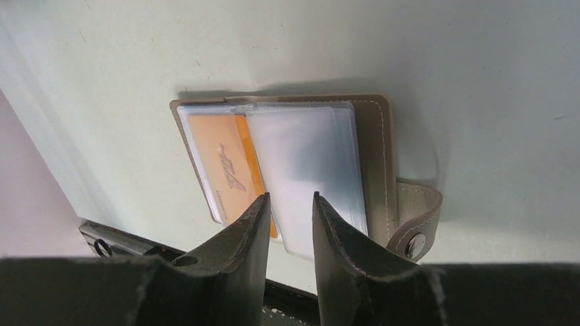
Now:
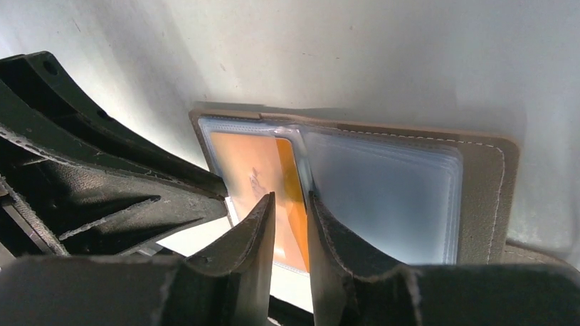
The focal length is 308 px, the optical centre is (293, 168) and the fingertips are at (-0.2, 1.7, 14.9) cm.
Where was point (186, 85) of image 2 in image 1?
[170, 80]
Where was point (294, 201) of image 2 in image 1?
[251, 167]
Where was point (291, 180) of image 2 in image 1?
[247, 149]
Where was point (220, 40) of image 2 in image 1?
[196, 41]
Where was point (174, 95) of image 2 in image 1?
[161, 89]
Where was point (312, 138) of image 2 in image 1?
[261, 112]
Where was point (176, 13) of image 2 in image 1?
[162, 21]
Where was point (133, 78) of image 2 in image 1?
[129, 78]
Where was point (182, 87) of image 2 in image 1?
[168, 82]
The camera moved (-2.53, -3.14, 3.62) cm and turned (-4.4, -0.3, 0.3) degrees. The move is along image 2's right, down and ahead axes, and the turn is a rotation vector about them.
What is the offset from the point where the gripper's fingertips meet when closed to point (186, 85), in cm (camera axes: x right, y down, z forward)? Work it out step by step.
Same point in image 1: (170, 80)
Lens distortion: small
Corrected for the turn = (170, 80) rotated by (4.4, 0.3, -0.3) degrees = (168, 55)
Shift in y = 55 - 85 = -30 px
Pixels from centre = 55 - 168 = -113 px
Depth = (focal length * move down - pixels from centre * move ahead) / shift = (308 * (-3.14) - (-113) * 3.62) / (-30) = (-967.12 - (-409.06)) / (-30) = -558.06 / (-30) = 18.6 cm
Right of the camera = (x - centre x) * depth / focal length = (186 - 293) * 18.6 / 308 = -6.5 cm
Down from the camera = (y - centre y) * depth / focal length = (85 - 168) * 18.6 / 308 = -5.0 cm
Offset = (right, down, depth) - fingertips = (-6.5, -5.0, 18.6) - (-0.2, 1.7, 14.9) = (-6.3, -6.7, 3.7) cm
If I closed now, would that point be between the fingertips? no
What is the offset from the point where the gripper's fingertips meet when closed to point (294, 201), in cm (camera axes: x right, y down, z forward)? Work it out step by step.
Same point in image 1: (251, 167)
Lens distortion: small
Corrected for the turn = (251, 167) rotated by (4.4, 0.3, -0.3) degrees = (252, 144)
Shift in y = 144 - 201 = -57 px
Pixels from centre = 144 - 168 = -24 px
Depth = (focal length * move down - pixels from centre * move ahead) / shift = (308 * (-3.14) - (-24) * 3.62) / (-57) = (-967.12 - (-86.88)) / (-57) = -880.24 / (-57) = 15.4 cm
Right of the camera = (x - centre x) * depth / focal length = (294 - 293) * 15.4 / 308 = 0.1 cm
Down from the camera = (y - centre y) * depth / focal length = (201 - 168) * 15.4 / 308 = 1.6 cm
Offset = (right, down, depth) - fingertips = (0.1, 1.6, 15.4) - (-0.2, 1.7, 14.9) = (0.3, -0.1, 0.5) cm
If I closed now, would that point be between the fingertips? yes
